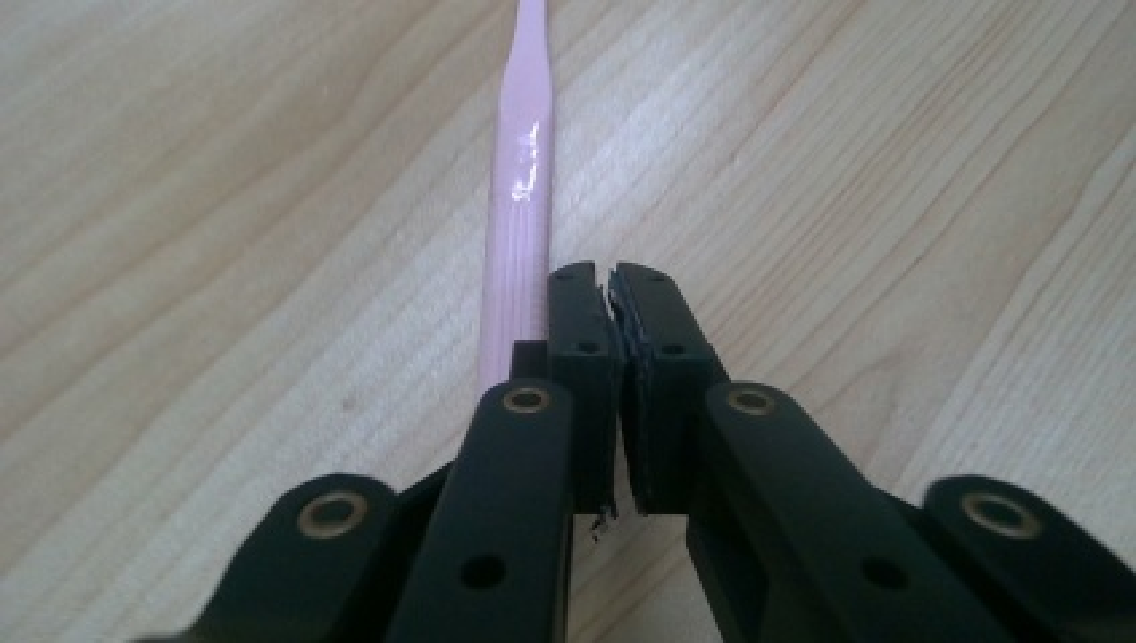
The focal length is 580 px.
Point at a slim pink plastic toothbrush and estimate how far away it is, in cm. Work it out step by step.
Position in the image: (521, 202)
Endpoints: (492, 194), (551, 197)
Span in the image = sqrt((551 - 492)^2 + (197 - 194)^2) = 59 px
True span ≈ 1.3 cm
Depth = focal length * true span / span in the image = 580 * 1.3 / 59 = 12.8 cm
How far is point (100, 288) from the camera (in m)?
0.117
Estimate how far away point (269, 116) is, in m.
0.127
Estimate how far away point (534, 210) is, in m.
0.125
